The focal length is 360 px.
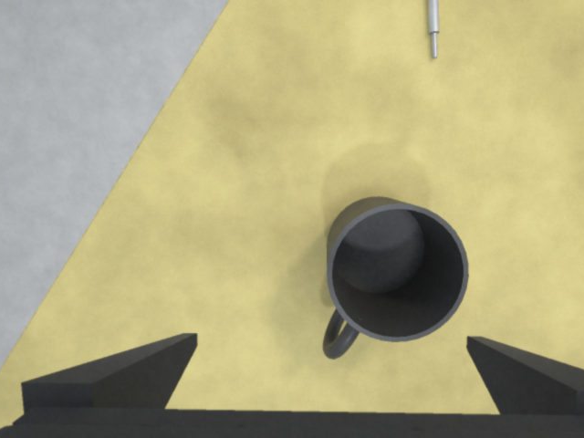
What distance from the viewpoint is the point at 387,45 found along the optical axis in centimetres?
26.6

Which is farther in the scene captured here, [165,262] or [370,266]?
[165,262]

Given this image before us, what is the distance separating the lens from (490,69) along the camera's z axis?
260mm

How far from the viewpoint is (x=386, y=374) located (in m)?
0.294

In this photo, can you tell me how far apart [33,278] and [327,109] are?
119.0cm

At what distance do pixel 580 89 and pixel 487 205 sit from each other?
0.110 m

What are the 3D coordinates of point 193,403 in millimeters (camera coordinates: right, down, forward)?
(-82, 156, 313)

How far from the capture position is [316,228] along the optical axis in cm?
28.7

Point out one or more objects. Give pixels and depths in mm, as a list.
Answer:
- mug (391, 273): 280 mm
- plug (433, 25): 254 mm

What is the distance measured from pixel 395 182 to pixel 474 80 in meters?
0.096

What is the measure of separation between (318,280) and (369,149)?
11.2 cm

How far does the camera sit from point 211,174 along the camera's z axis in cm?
29.0

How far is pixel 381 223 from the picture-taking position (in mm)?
277

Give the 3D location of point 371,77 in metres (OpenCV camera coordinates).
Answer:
(0.061, -0.108, 0.270)

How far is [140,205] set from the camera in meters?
0.299

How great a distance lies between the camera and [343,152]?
10.95 inches
